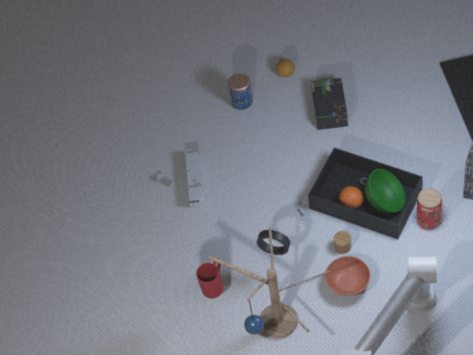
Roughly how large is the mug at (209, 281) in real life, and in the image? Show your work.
Actual size ≈ 10.5 cm
Opposite edges: (207, 262), (212, 298)
Size in the image = sqrt((212 - 207)^2 + (298 - 262)^2) = 36 px
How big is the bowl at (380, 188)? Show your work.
Actual size ≈ 14.2 cm
Opposite edges: (368, 176), (401, 208)
Size in the image = sqrt((401 - 368)^2 + (208 - 176)^2) = 46 px
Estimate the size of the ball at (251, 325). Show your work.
Actual size ≈ 5.4 cm
Opposite edges: (247, 331), (260, 317)
Size in the image = sqrt((260 - 247)^2 + (331 - 317)^2) = 19 px
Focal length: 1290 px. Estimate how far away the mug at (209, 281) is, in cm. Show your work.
Depth = focal length * actual size / size in the image = 1290 * 10.5 / 36 = 376.2 cm
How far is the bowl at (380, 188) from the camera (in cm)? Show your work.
Depth = focal length * actual size / size in the image = 1290 * 14.2 / 46 = 398.2 cm
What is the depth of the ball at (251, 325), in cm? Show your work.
Depth = focal length * actual size / size in the image = 1290 * 5.4 / 19 = 366.6 cm
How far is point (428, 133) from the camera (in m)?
4.168
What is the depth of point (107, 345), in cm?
382.7
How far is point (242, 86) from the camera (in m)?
4.217
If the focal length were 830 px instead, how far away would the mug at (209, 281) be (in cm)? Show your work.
Depth = focal length * actual size / size in the image = 830 * 10.5 / 36 = 242.1 cm
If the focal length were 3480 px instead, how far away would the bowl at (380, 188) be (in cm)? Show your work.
Depth = focal length * actual size / size in the image = 3480 * 14.2 / 46 = 1074.3 cm
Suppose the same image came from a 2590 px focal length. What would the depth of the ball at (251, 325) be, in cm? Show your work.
Depth = focal length * actual size / size in the image = 2590 * 5.4 / 19 = 736.1 cm
